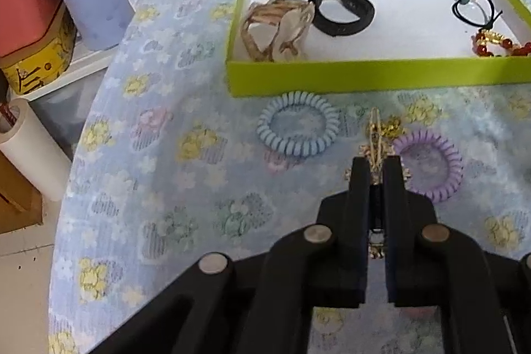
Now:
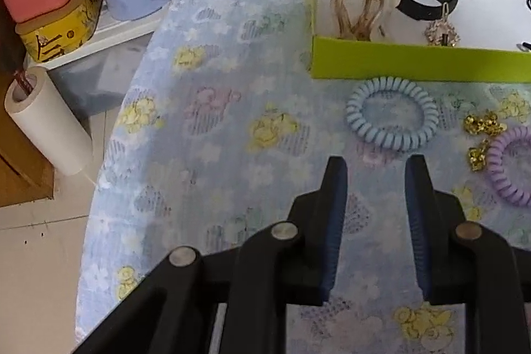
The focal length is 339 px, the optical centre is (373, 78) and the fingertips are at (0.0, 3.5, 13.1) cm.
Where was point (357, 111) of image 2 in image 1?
[265, 124]
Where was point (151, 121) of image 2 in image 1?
[105, 140]
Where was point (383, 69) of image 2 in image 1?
[291, 85]
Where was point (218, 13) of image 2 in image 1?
[161, 44]
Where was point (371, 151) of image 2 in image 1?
[277, 158]
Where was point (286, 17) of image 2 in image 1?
[216, 44]
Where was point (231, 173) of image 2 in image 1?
[163, 180]
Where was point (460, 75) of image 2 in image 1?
[367, 85]
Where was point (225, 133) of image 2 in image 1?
[160, 147]
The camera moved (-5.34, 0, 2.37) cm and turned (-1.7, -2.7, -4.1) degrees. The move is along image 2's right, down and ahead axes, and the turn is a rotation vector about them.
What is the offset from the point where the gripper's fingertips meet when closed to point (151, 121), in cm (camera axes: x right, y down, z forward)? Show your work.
Same point in image 1: (105, 140)
Lens distortion: too large to triangulate
Estimated depth ~ 17.1 cm
Right of the camera ~ -13.4 cm
Down from the camera ~ 2.6 cm
Offset = (right, down, depth) - fingertips = (-13.4, 2.6, 17.1) - (0.0, 3.5, 13.1) = (-13.4, -0.9, 4.0) cm
Would the fingertips close on that exact spot? no
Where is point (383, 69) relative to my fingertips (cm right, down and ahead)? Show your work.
Same point in image 1: (291, 85)
Lens distortion: small
Without the rotation = (291, 85) rotated by (1.7, 2.7, 4.1) degrees = (308, 70)
Shift in x = 308 - 383 = -75 px
Pixels from centre = 308 - 373 = -65 px
Depth = (focal length * move right - pixels from centre * move ahead) / shift = (339 * (-5.34) - (-65) * 2.37) / (-75) = (-1810.26 - (-154.05)) / (-75) = -1656.21 / (-75) = 22.1 cm
Right of the camera = (x - centre x) * depth / focal length = (383 - 373) * 22.1 / 339 = 0.7 cm
Down from the camera = (y - centre y) * depth / focal length = (69 - 78) * 22.1 / 339 = -0.6 cm
Offset = (right, down, depth) - fingertips = (0.7, -0.6, 22.1) - (0.0, 3.5, 13.1) = (0.7, -4.1, 9.0) cm
Would the fingertips close on that exact spot? no
